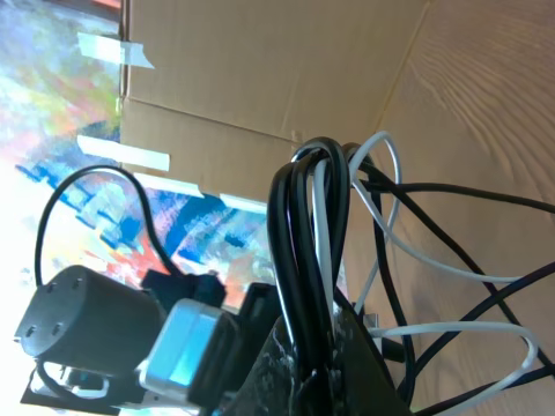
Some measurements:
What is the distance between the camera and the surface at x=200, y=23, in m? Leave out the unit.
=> 0.789
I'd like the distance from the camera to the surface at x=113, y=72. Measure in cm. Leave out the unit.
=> 87.1
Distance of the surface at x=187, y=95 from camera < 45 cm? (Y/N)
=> N
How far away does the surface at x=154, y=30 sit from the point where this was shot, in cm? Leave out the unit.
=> 80.7
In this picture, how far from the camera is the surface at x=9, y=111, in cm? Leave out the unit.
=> 94.9
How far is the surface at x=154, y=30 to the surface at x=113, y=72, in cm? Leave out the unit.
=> 14.3
